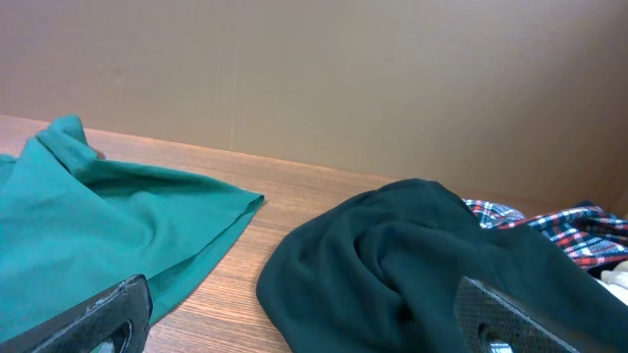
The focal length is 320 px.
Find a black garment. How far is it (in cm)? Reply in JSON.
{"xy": [363, 273], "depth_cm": 26.7}
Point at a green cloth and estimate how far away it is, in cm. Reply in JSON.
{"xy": [108, 220], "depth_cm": 37.2}
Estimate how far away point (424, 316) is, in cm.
22.9
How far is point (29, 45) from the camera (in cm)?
60.4
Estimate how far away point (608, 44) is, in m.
0.477
